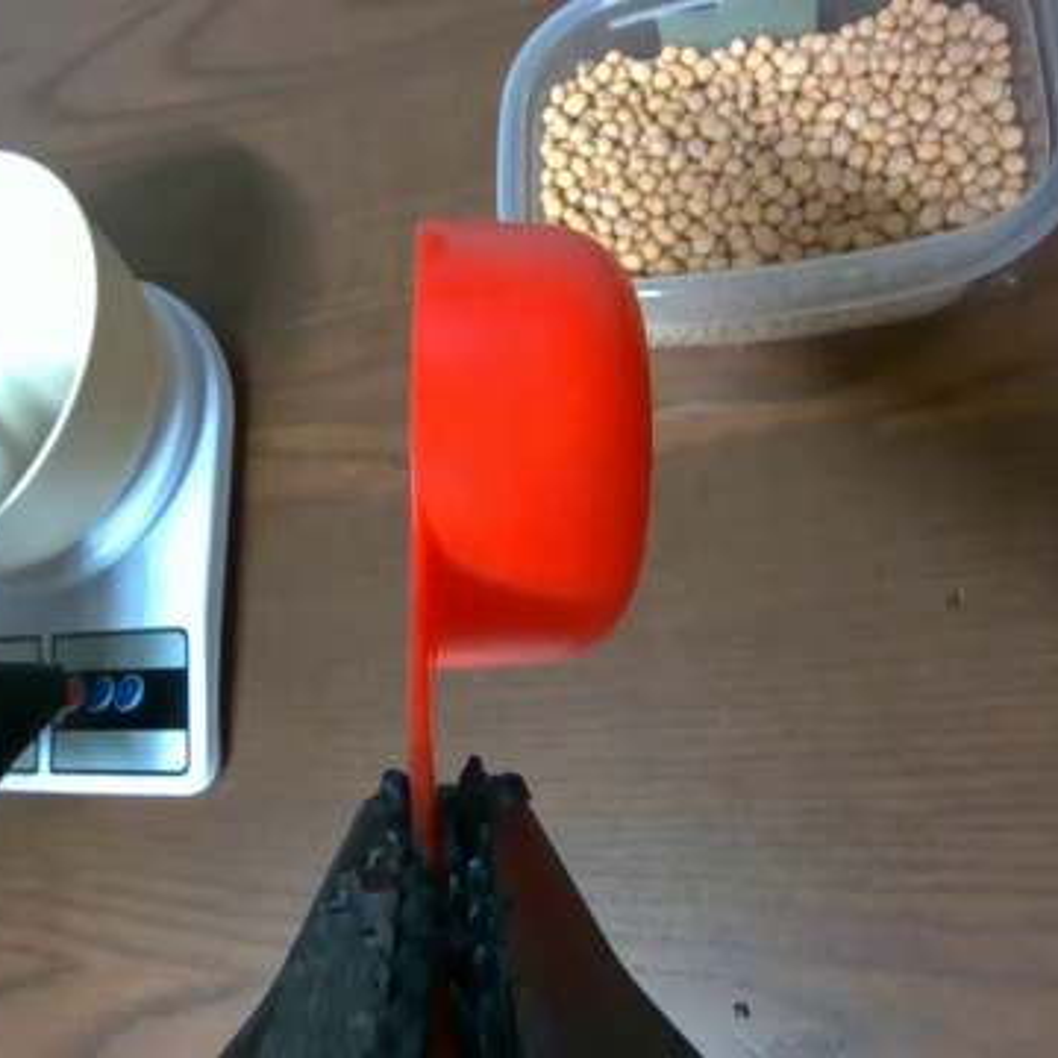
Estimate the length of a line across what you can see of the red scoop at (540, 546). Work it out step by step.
True span: about 2.5 cm
Opposite edges: (412, 546), (645, 546)
Span in pixels = 645 - 412 = 233 px
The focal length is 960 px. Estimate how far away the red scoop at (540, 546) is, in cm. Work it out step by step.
Depth = focal length * true span / span in pixels = 960 * 2.5 / 233 = 10.3 cm
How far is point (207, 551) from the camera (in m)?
0.368
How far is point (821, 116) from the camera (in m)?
0.288
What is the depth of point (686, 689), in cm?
30.9
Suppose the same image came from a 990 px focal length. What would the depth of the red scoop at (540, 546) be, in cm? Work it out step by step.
Depth = focal length * true span / span in pixels = 990 * 2.5 / 233 = 10.6 cm
